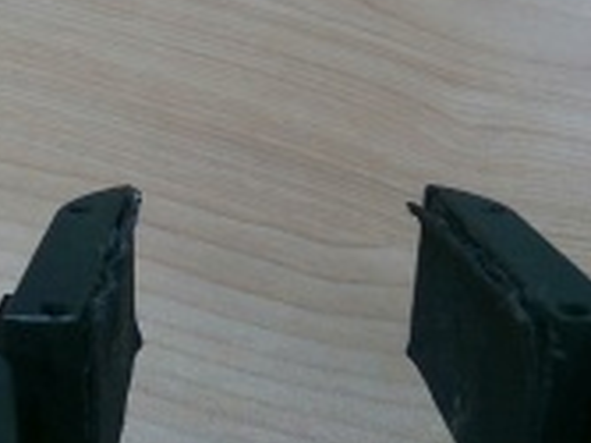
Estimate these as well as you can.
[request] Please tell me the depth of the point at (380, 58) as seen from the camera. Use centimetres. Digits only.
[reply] 22.5
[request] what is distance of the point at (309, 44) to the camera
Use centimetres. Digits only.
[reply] 22.5
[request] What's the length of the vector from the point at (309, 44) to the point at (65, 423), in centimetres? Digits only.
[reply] 16.8
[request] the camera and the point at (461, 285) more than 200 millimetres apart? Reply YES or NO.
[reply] NO.
